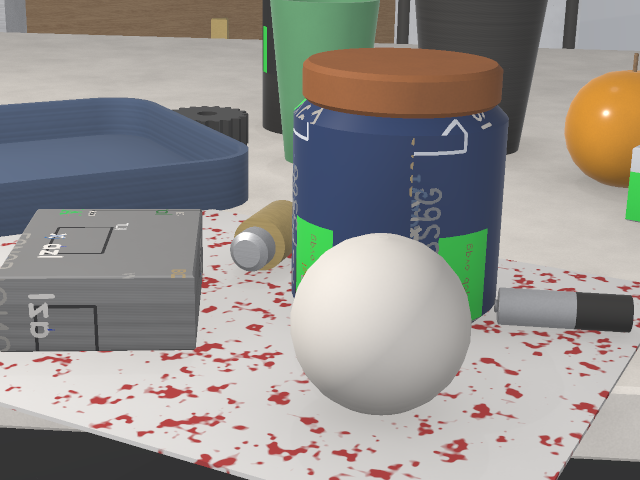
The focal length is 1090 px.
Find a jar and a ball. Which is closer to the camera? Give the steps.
Jar: pixel (402, 158), depth ≈ 37.6 cm
Ball: pixel (380, 324), depth ≈ 31.3 cm
Depths: 31.3 < 37.6
Closer to the camera: ball
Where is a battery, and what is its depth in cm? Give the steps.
Location: (564, 309)
Edge pixels: (494, 305), (633, 314)
Size in the image = sqrt((633 - 494)^2 + (314 - 305)^2) = 139 px
Actual size ≈ 5.1 cm
Distance = focal length * actual size / size in the image = 1090 * 5.1 / 139 = 40.0 cm
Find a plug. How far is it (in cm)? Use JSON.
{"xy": [264, 238], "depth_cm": 45.7}
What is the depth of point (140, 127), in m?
0.72
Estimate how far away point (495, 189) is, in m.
0.40
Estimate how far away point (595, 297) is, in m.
0.41
